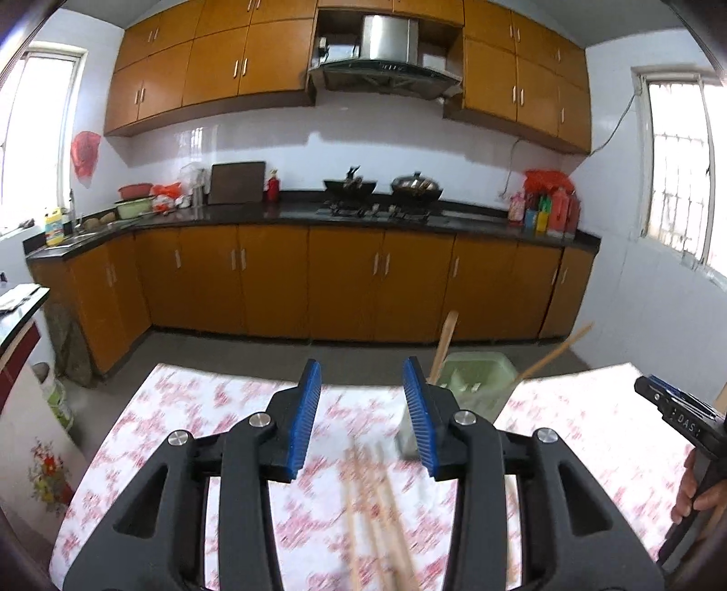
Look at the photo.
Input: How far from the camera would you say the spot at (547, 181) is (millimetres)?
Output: Close to 1575 mm.
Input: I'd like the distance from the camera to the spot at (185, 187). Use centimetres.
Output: Roughly 159.4 cm from the viewpoint.
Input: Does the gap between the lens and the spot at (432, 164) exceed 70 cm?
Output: Yes
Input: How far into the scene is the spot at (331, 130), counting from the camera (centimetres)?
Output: Somewhere near 160.6 cm.
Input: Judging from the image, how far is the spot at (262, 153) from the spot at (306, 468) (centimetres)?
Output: The distance is about 187.4 cm.
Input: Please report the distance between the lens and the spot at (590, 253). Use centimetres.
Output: The spot at (590, 253) sits about 143.1 cm away.
